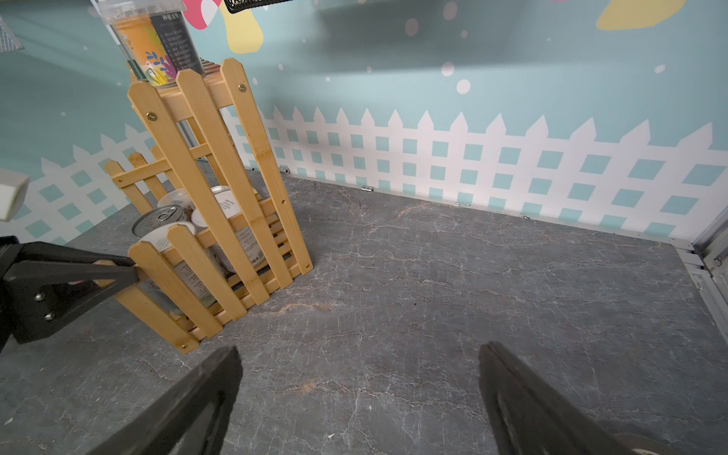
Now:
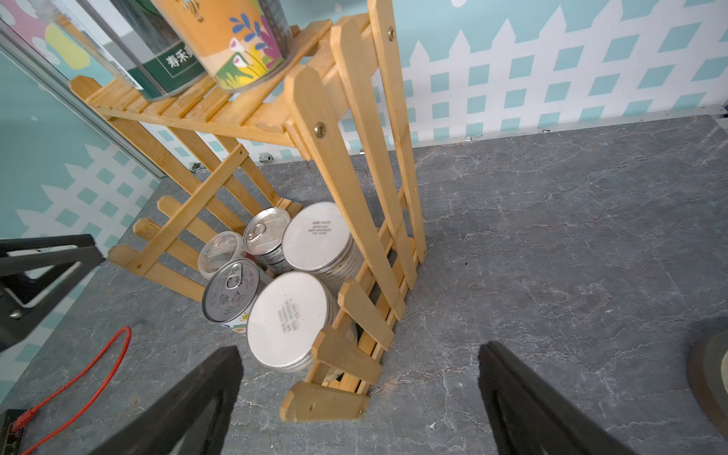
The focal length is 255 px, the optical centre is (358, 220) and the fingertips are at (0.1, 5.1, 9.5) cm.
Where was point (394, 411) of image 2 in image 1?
[302, 412]
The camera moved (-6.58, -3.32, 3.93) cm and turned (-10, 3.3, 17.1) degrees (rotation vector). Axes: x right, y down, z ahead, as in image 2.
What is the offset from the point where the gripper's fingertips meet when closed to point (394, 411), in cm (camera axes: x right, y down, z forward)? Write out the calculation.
Match in image 1: (302, 412)
Lens distortion: small, but non-square pixels can throw off triangulation
Estimated depth ~ 28.0 cm
Right of the camera ~ 4.0 cm
Down from the camera ~ 19.7 cm
From the fingertips = (right, down, depth) - fingertips = (4.0, 19.7, 28.0) - (0.1, 5.1, 9.5) = (3.9, 14.6, 18.5) cm
Is that point where the fingertips would close? no
